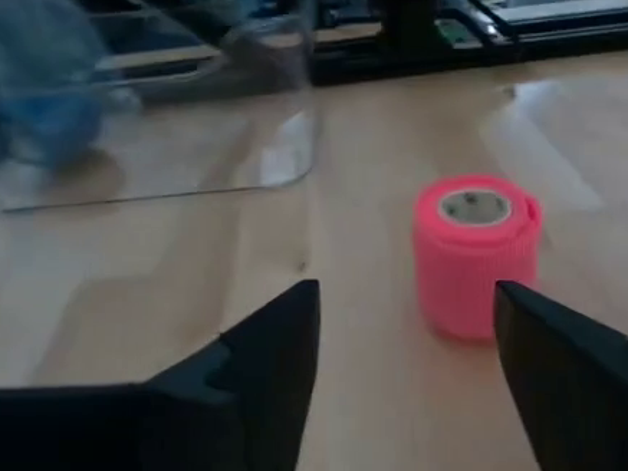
### In the real world, how long is the roll?
1) 0.144 metres 2) 0.071 metres
2)

### Please work out how wide the roll is.
1) 0.187 metres 2) 0.095 metres 3) 0.048 metres 4) 0.025 metres
3)

